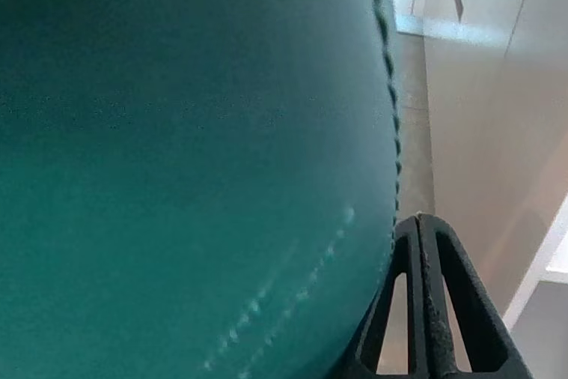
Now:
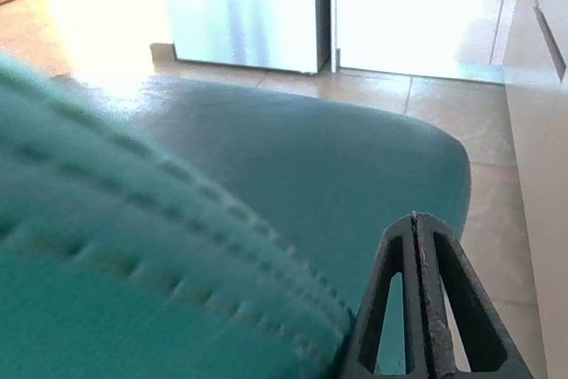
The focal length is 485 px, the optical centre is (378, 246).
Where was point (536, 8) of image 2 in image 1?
out of view
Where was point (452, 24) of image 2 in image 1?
out of view
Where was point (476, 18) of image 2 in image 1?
out of view
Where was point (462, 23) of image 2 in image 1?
out of view
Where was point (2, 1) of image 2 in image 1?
out of view
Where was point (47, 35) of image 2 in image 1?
out of view
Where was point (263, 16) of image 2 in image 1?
out of view
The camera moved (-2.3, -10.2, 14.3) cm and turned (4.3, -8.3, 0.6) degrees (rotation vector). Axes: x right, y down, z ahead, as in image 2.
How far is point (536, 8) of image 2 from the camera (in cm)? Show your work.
Match in image 1: out of view, so can't triangulate
Depth by eye ≈ 140.8 cm
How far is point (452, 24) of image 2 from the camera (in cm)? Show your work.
Match in image 1: out of view, so can't triangulate
Depth by eye ≈ 192.3 cm
